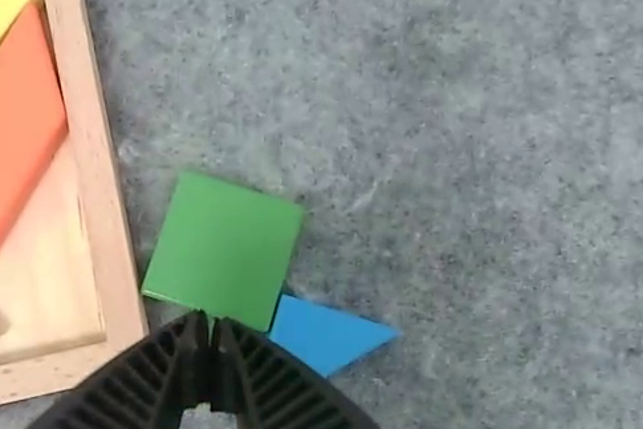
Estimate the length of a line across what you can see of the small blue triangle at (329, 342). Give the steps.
True size ≈ 2.6 cm
Edges: (273, 324), (366, 354)
Size in the image = √((366 - 273)² + (354 - 324)²) = 98 px
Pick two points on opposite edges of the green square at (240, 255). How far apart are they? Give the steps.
True size ≈ 3.5 cm
Edges: (162, 231), (287, 270)
Size in the image = √((287 - 162)² + (270 - 231)²) = 131 px
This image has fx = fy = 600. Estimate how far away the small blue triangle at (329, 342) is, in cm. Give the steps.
Depth = focal length · true size / size in the image = 600 · 2.6 / 98 = 15.9 cm
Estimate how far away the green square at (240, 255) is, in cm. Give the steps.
Depth = focal length · true size / size in the image = 600 · 3.5 / 131 = 16.0 cm
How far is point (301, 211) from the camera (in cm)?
16.4
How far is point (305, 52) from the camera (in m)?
0.180
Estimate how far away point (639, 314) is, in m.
0.176
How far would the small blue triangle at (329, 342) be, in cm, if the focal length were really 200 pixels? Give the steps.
Depth = focal length · true size / size in the image = 200 · 2.6 / 98 = 5.3 cm
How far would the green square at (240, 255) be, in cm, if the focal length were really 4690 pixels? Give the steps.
Depth = focal length · true size / size in the image = 4690 · 3.5 / 131 = 125.3 cm
